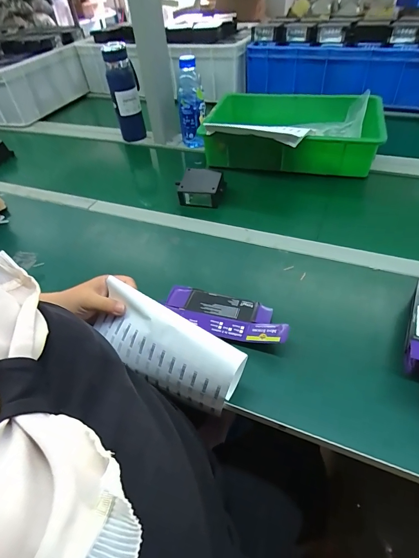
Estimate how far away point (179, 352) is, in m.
0.38
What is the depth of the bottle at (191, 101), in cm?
85.7
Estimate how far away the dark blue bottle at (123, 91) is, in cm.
91.7
